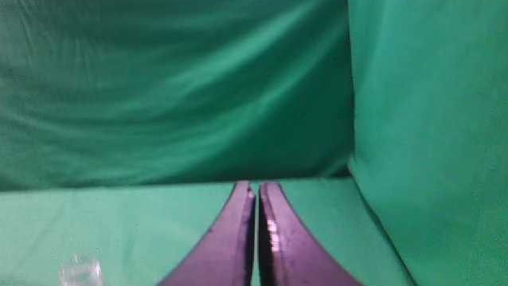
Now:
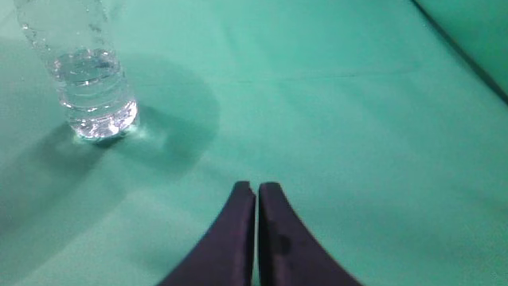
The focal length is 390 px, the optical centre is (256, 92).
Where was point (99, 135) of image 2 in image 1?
out of view
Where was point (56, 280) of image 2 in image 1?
out of view
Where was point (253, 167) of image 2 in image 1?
out of view
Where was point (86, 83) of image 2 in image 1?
out of view
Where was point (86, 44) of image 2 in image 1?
out of view
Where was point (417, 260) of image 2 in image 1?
out of view
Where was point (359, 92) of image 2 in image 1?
out of view
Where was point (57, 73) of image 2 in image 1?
out of view
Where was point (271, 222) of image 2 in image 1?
on the gripper
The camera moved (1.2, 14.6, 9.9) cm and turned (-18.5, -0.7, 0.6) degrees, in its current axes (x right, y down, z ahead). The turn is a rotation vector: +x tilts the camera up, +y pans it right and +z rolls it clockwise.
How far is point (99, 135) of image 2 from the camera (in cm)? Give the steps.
Match in image 1: out of view, so can't triangulate
Depth by eye ≈ 31.6 cm
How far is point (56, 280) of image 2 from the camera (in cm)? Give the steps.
Match in image 1: out of view, so can't triangulate
Depth by eye ≈ 23.0 cm
